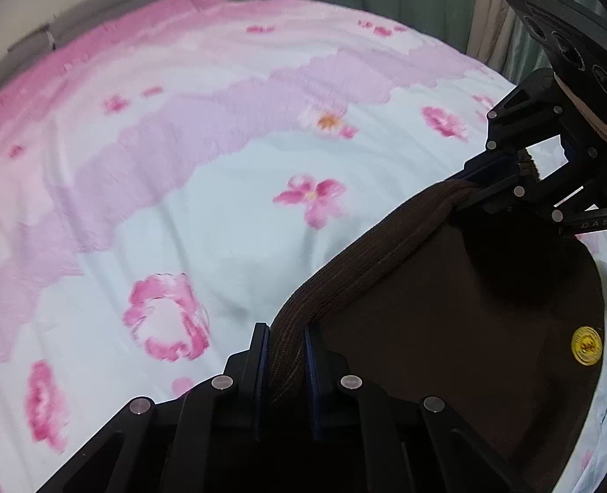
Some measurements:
Question: Compute the depth of the brown pants at (x=443, y=324) in camera coordinates. Reply in plain English.
Answer: Looks like 14.0 cm.

Question: Verify: the bedspread at (x=210, y=209) has smaller depth from the camera than the surface at (x=398, y=81). Reply YES or NO.
Answer: YES

Question: Looking at this photo, would you say the surface at (x=377, y=262) is nearer to the camera than the surface at (x=321, y=399)? Reply YES or NO.
Answer: NO

Question: Quick check: how far is the brown pants at (x=443, y=324) from the bedspread at (x=210, y=209)? Reply in plain English.
Answer: Approximately 17.4 cm.

Question: Which one is closer up, the surface at (x=130, y=115) or the surface at (x=322, y=404)? Reply in plain English.
Answer: The closer one is the surface at (x=322, y=404).

Question: What's the distance to the surface at (x=331, y=339) from the camera position? Reply in plain English.
Answer: The surface at (x=331, y=339) sits about 12.9 cm away.

Question: Depth to the surface at (x=409, y=103), please. Reply in plain English.
Answer: It's 30.6 cm away.

